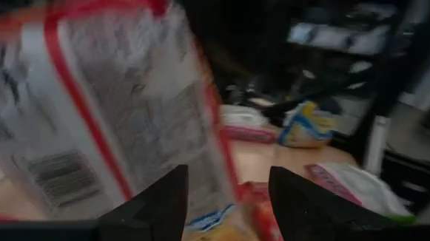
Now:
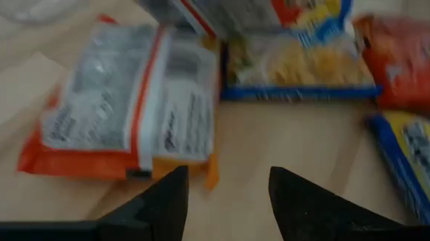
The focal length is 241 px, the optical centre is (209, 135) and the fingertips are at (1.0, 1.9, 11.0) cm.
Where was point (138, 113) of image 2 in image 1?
out of view
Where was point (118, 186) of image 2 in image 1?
out of view
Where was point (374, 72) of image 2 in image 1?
[262, 239]
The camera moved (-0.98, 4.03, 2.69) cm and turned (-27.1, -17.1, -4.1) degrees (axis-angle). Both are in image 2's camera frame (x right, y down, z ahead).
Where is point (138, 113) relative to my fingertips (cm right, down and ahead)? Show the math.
Same point in image 1: out of view, so can't triangulate
Depth ≈ 15.3 cm
Right of the camera = (x − centre x) × depth / focal length = (138 − 209) × 15.3 / 241 = -4.5 cm
Down from the camera = (y − centre y) × depth / focal length = (113 − 135) × 15.3 / 241 = -1.4 cm
From the fingertips = (right, down, depth) − fingertips = (-4.5, -1.4, 15.3) − (1.0, 1.9, 11.0) = (-5.5, -3.3, 4.3) cm
If I closed now, would that point be between the fingertips? no
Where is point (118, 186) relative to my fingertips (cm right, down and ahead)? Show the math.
Same point in image 1: out of view, so can't triangulate
Depth ≈ 16.5 cm
Right of the camera = (x − centre x) × depth / focal length = (118 − 209) × 16.5 / 241 = -6.2 cm
Down from the camera = (y − centre y) × depth / focal length = (186 − 135) × 16.5 / 241 = 3.5 cm
From the fingertips = (right, down, depth) − fingertips = (-6.2, 3.5, 16.5) − (1.0, 1.9, 11.0) = (-7.2, 1.6, 5.5) cm
If I closed now, would that point be between the fingertips? no
